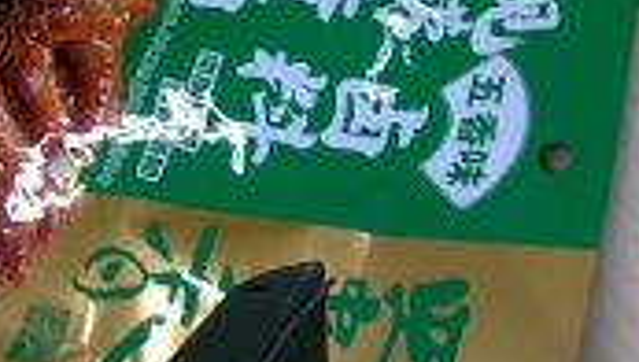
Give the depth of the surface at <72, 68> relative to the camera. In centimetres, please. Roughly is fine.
About 23 cm.
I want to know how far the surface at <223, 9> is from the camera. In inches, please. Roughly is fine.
About 9 in.
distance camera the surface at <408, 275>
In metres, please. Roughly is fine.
About 0.17 m.
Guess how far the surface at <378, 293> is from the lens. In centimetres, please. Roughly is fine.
About 17 cm.
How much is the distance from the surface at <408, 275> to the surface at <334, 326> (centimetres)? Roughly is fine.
About 2 cm.
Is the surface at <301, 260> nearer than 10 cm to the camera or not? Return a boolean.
False
